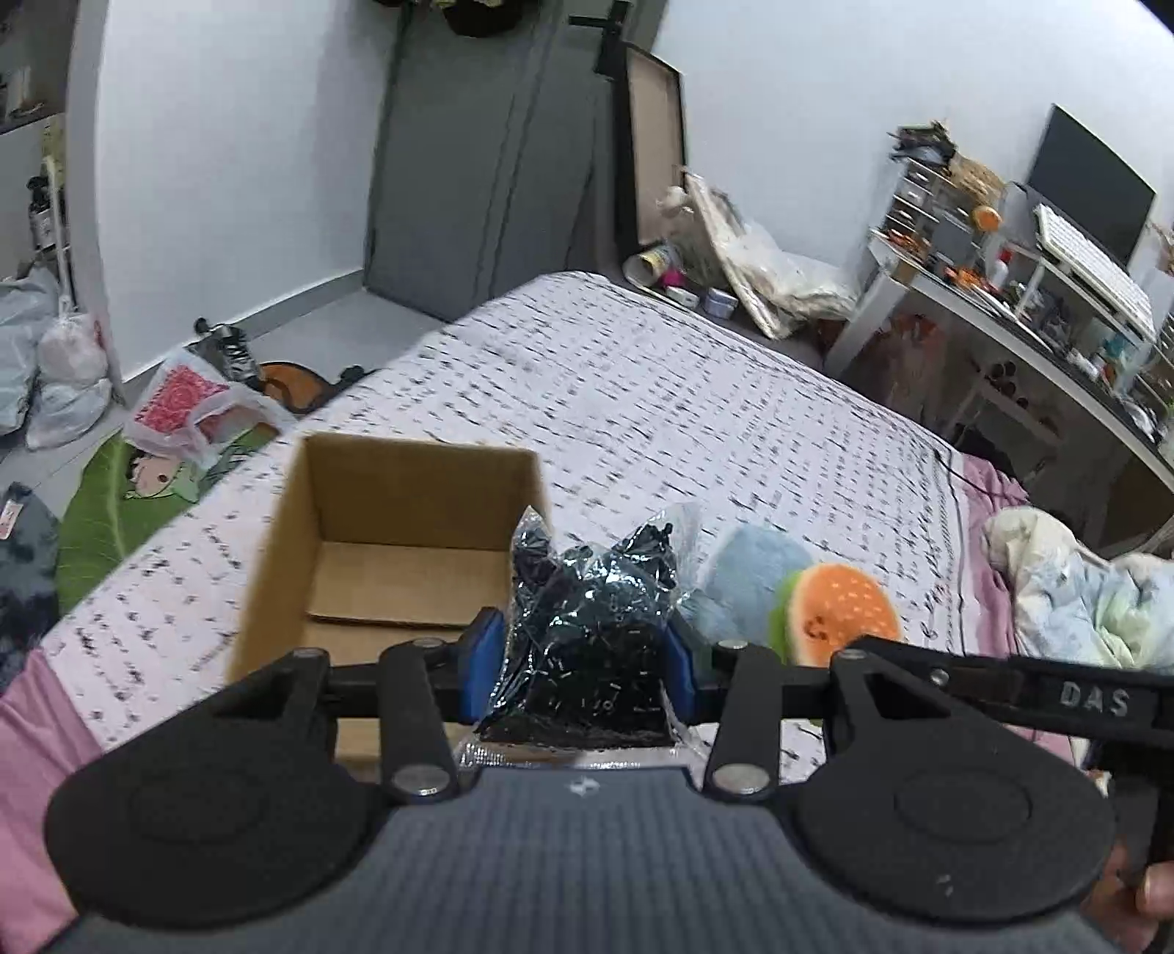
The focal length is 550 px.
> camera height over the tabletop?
Approximately 29.9 centimeters.
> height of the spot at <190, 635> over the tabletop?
Approximately 0.0 centimeters.
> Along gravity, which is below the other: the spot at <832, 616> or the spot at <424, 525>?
The spot at <424, 525>.
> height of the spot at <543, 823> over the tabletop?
Approximately 23.6 centimeters.
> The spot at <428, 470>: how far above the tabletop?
Approximately 6.6 centimeters.
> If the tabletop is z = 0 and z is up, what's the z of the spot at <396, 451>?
Approximately 7.7 centimeters.
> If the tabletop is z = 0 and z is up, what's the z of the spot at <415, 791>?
Approximately 23.1 centimeters.
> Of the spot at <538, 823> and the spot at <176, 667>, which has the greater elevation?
The spot at <538, 823>.
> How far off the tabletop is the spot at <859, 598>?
Approximately 17.8 centimeters.
